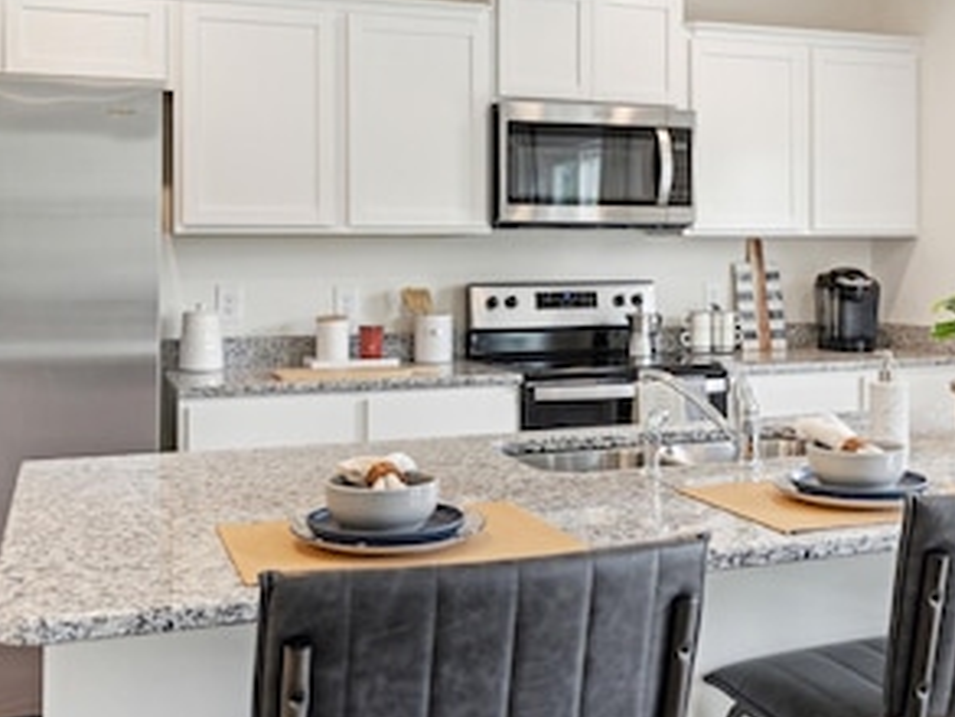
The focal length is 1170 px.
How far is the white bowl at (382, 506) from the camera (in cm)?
152.1
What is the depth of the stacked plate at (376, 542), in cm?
150.8
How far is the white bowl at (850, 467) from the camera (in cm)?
180.5
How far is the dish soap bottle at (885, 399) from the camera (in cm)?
218.4
